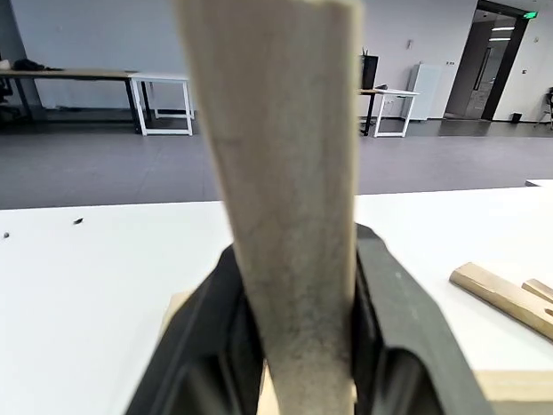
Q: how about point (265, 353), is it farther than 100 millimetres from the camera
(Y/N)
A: N
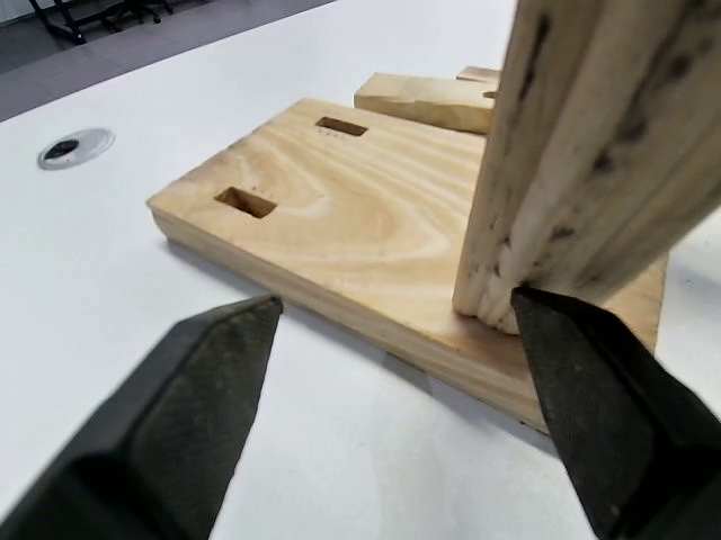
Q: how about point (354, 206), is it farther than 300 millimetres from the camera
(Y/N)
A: N
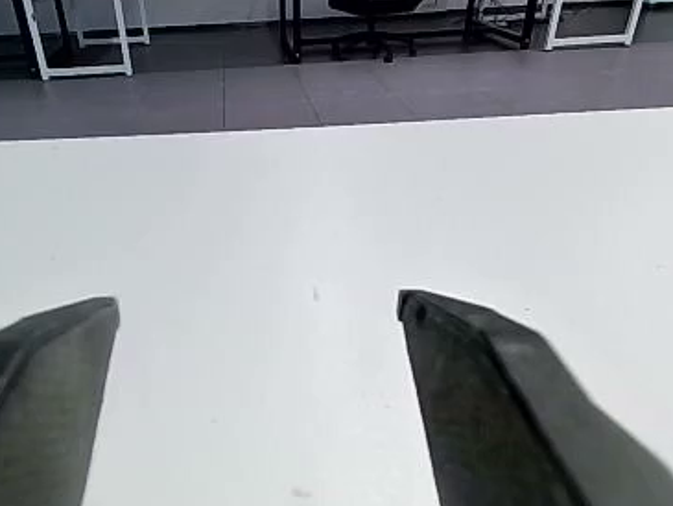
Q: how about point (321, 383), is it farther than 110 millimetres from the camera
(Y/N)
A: Y
